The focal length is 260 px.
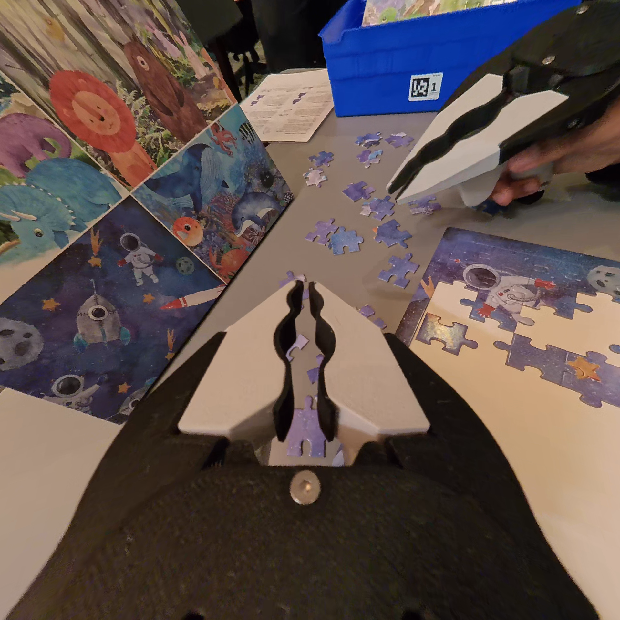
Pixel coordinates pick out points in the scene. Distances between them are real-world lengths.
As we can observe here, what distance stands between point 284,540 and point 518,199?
337mm

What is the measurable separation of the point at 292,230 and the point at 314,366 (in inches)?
6.68

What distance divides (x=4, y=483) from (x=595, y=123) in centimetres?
50.4

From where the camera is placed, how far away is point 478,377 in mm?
184

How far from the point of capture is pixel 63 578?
0.139 feet

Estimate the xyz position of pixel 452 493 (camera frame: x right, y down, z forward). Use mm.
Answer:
(27, 35, 49)

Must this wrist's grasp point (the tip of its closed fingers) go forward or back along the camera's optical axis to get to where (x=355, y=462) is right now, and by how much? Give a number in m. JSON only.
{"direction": "back", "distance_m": 0.095}

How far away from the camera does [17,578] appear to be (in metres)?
0.171

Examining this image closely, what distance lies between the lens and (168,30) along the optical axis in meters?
0.215

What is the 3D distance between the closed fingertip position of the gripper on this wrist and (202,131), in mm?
204

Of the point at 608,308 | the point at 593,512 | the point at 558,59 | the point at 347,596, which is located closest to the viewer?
the point at 347,596

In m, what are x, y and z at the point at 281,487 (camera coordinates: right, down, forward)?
(-0.005, 0.034, 0.050)

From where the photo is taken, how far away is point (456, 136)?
0.632ft

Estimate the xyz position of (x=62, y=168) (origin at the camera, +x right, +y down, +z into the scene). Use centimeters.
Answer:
(-16.8, -9.6, 17.6)

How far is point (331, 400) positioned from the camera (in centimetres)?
7.2

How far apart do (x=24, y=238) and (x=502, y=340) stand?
33.3 cm

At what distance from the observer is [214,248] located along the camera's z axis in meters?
0.261

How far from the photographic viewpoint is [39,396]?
0.174 metres

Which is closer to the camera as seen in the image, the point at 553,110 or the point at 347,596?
the point at 347,596

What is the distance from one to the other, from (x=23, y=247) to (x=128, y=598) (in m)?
0.217

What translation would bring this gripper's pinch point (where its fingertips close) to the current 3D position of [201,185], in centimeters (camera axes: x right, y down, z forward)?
(-10.3, -10.4, 9.3)

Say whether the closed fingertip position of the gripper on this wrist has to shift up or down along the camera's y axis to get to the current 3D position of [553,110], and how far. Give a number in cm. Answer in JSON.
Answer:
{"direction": "up", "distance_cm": 10.1}

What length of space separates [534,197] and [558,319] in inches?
5.12

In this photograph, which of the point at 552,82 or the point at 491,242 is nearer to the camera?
the point at 552,82

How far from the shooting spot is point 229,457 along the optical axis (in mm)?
58

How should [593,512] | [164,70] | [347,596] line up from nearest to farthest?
[347,596], [593,512], [164,70]

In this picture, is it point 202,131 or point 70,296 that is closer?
point 70,296
